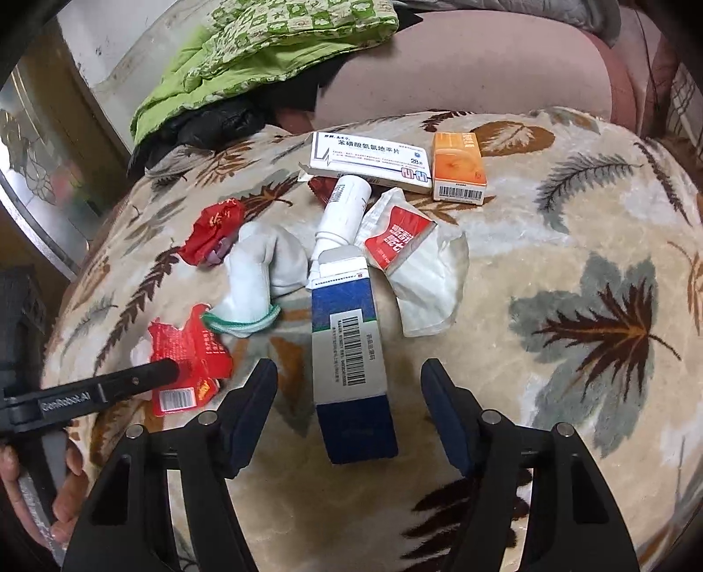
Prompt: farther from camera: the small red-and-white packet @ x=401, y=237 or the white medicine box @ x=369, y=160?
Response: white medicine box

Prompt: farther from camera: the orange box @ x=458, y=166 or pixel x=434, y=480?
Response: orange box @ x=458, y=166

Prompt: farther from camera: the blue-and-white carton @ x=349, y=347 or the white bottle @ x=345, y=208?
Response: white bottle

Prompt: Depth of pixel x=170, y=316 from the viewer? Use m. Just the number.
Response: 0.231

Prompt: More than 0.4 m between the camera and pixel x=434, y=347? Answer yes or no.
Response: No.

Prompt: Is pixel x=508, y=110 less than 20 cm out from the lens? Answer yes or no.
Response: No.

